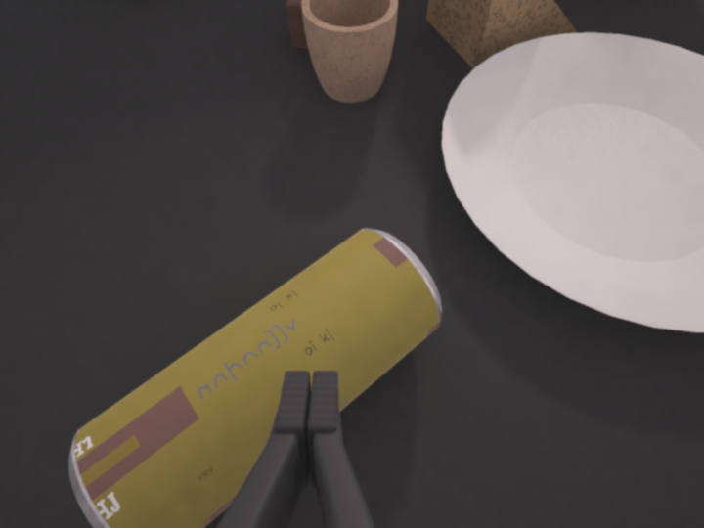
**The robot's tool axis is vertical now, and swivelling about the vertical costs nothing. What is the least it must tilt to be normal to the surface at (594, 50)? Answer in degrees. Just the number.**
26

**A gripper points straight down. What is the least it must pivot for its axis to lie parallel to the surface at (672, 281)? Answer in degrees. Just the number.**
67

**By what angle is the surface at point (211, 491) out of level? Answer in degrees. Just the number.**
57

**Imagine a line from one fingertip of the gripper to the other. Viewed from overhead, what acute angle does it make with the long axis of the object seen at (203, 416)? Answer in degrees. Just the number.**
39

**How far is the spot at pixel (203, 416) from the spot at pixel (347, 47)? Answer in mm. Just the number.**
200

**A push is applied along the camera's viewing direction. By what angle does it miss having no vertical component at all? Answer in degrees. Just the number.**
62

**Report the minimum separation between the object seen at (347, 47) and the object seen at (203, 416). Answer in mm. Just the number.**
115

